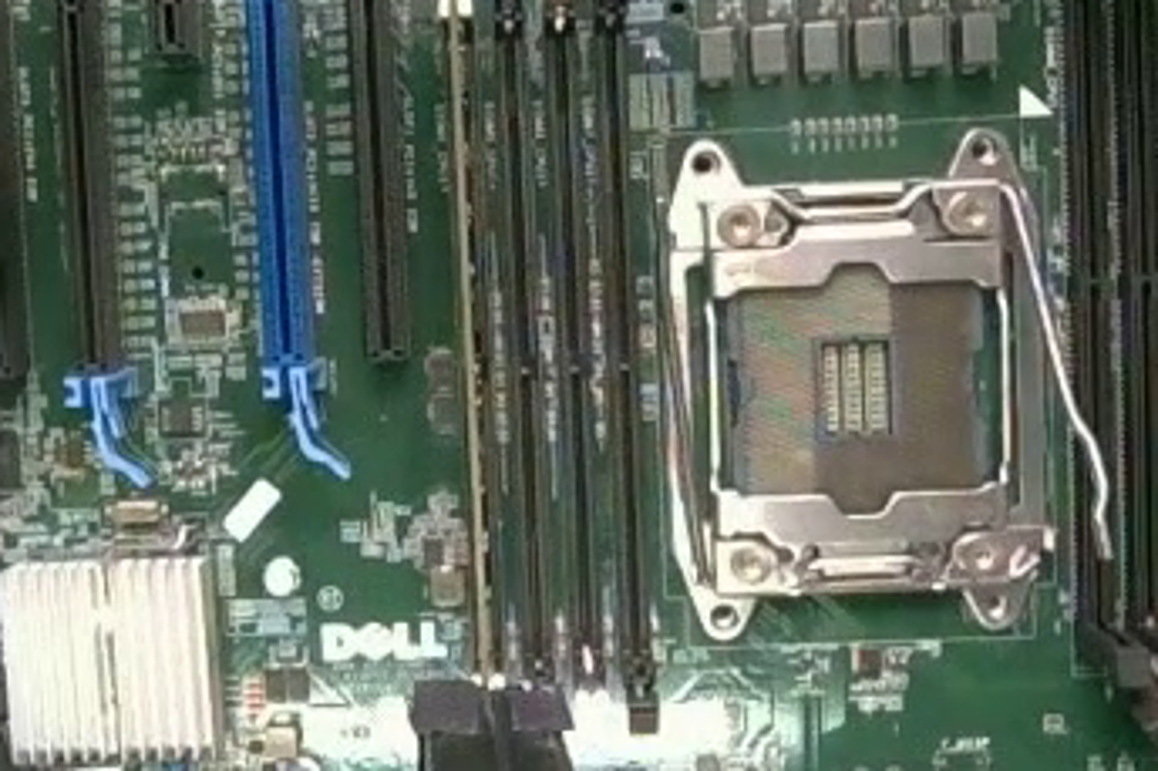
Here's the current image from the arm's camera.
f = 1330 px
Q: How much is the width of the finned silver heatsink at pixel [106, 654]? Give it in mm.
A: Just about 46 mm.
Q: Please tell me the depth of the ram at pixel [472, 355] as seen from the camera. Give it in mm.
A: It's about 277 mm away.
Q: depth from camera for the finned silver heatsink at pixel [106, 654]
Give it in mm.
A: I'd estimate 282 mm.
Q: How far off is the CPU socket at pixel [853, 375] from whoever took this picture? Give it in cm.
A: About 27.3 cm from the camera.
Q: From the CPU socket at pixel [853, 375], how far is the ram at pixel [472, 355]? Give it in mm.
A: About 79 mm, straight-line.
